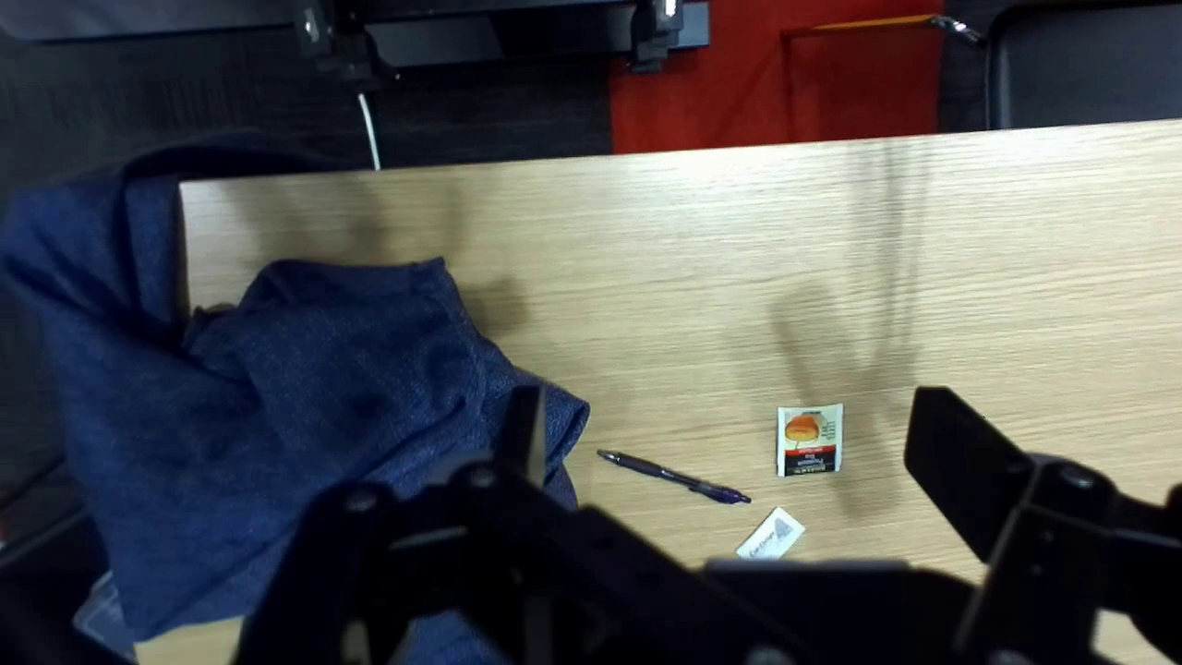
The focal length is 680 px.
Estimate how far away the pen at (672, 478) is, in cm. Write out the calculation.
Actual size: about 14.3 cm
Opposite edges: (596, 453), (748, 503)
Apparent size = sqrt((748 - 596)^2 + (503 - 453)^2) = 160 px
Depth = focal length * actual size / apparent size = 680 * 14.3 / 160 = 60.8 cm
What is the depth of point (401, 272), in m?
0.505
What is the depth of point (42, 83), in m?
1.223
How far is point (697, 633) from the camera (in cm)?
7.3
